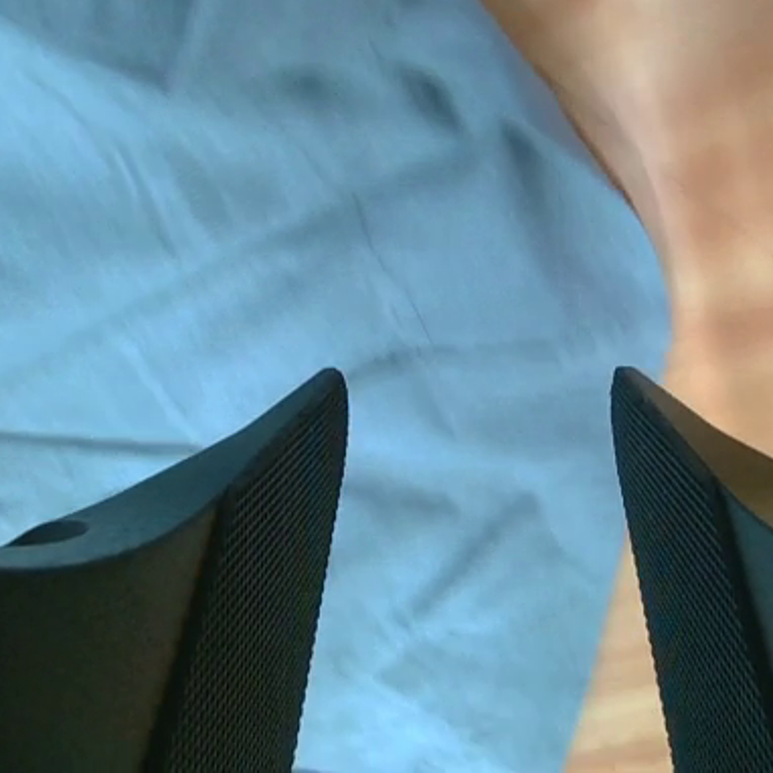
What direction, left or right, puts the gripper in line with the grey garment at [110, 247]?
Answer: Left
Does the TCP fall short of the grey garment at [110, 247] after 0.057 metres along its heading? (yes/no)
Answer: Yes
